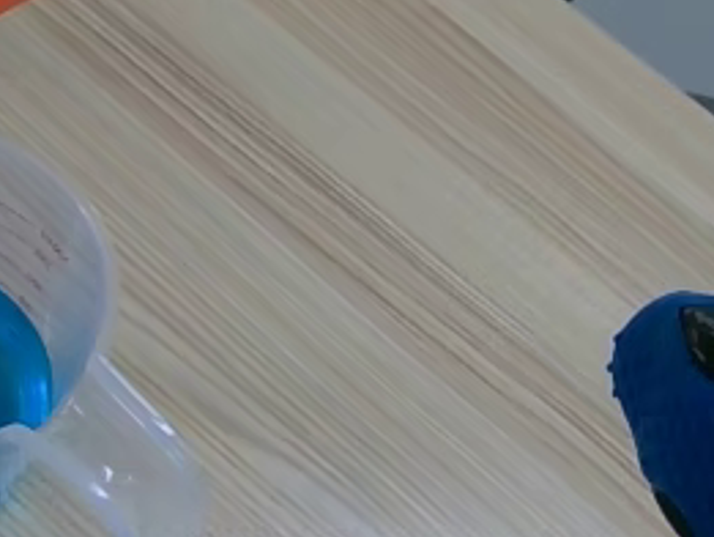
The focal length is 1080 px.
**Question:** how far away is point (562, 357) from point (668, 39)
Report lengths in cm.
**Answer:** Roughly 132 cm.

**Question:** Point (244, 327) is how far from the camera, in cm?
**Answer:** Roughly 37 cm.

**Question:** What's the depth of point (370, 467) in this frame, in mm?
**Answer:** Roughly 362 mm.

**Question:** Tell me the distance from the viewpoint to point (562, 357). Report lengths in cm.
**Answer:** Roughly 42 cm.

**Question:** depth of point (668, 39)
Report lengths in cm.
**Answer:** Roughly 163 cm.

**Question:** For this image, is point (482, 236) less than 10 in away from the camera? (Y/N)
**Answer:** N.

